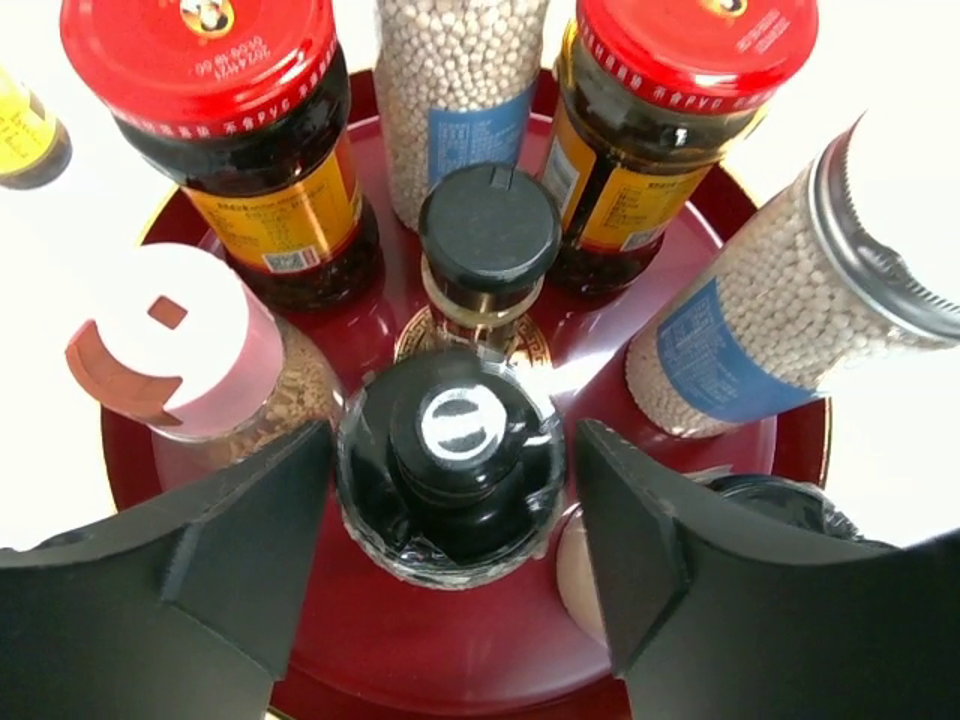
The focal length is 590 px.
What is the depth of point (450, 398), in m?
0.12
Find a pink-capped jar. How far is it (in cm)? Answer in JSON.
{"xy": [182, 351], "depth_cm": 14.6}
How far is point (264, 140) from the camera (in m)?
0.15
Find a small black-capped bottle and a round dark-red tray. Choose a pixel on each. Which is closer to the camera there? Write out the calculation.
Small black-capped bottle: pixel (452, 471), depth ≈ 11.6 cm
Round dark-red tray: pixel (387, 648), depth ≈ 22.8 cm
Compare the depths: 11.6 < 22.8
Answer: small black-capped bottle
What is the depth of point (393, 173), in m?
0.24
